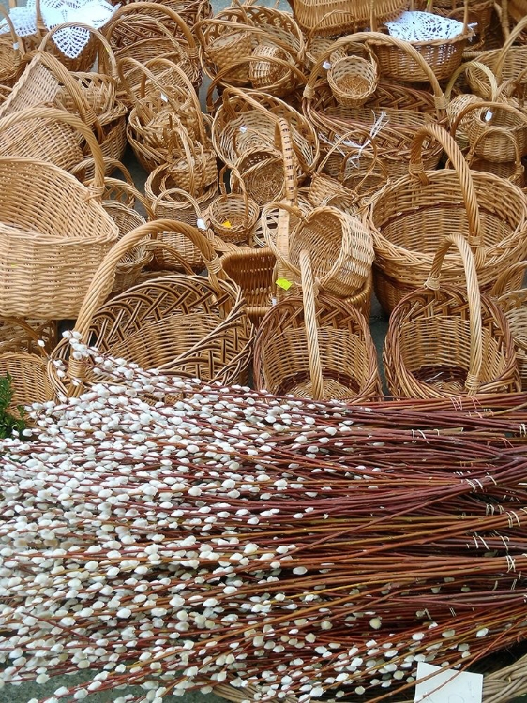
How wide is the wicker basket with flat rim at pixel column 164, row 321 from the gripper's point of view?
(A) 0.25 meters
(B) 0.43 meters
B
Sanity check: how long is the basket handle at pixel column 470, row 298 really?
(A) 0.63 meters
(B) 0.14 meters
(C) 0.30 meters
C
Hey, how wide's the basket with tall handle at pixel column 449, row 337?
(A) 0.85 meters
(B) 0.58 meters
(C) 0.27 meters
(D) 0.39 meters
C
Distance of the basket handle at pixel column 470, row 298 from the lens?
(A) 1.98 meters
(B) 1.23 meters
A
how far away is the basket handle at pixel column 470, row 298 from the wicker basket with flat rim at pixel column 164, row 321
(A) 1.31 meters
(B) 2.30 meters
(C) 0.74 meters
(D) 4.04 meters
C
